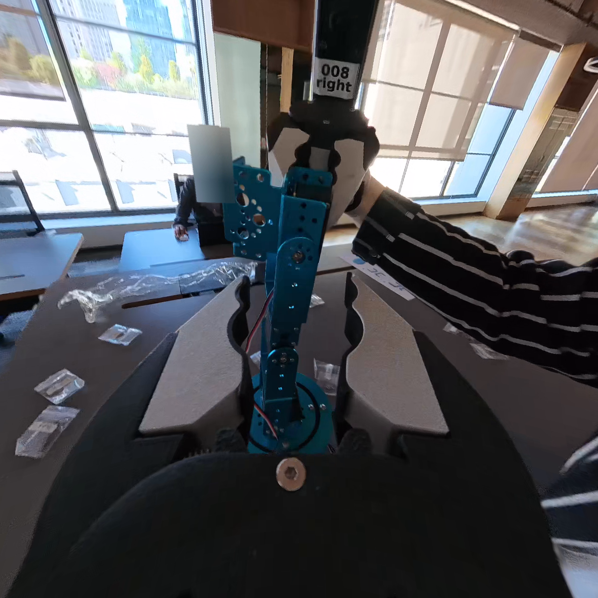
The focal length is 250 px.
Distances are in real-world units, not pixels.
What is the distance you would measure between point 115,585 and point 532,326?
0.38m

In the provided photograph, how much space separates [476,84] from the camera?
411.0 cm

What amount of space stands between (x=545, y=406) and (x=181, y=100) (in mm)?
3722

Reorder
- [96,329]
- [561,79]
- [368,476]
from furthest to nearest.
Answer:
[561,79]
[96,329]
[368,476]

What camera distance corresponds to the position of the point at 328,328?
532mm

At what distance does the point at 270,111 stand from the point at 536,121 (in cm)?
526.2

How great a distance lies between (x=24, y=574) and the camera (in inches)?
1.64

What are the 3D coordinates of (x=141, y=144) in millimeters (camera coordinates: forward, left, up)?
(2800, 1757, 1729)

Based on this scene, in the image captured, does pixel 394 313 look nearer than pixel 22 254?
Yes

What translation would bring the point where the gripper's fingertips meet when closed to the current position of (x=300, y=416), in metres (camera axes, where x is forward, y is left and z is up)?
(0.099, -0.002, -0.132)

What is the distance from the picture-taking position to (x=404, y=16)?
3.17m

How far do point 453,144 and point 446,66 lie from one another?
4.064ft

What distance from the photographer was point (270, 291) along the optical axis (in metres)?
0.17

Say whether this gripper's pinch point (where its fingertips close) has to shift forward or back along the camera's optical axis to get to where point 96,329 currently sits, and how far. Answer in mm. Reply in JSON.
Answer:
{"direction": "forward", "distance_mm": 327}

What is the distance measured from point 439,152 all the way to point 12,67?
561.6 centimetres

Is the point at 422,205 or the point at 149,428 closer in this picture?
the point at 149,428

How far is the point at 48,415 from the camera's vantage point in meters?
0.34

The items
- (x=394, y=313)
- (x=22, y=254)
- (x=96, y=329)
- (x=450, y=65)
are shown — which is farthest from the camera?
(x=450, y=65)

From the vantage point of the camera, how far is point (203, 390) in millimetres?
71

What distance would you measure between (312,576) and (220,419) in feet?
0.13

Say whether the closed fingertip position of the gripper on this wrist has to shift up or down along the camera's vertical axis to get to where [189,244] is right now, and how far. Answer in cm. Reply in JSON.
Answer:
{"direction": "up", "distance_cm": 36.5}

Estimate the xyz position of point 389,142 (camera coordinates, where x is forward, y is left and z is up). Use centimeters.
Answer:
(408.0, -147.6, 255.0)

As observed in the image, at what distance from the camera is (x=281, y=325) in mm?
169

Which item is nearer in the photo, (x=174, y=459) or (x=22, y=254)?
(x=174, y=459)

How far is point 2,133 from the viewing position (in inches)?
91.71

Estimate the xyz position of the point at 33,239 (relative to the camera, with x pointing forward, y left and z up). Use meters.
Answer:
(1.644, 1.738, 0.393)

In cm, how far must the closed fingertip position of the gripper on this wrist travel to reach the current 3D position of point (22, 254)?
209.1
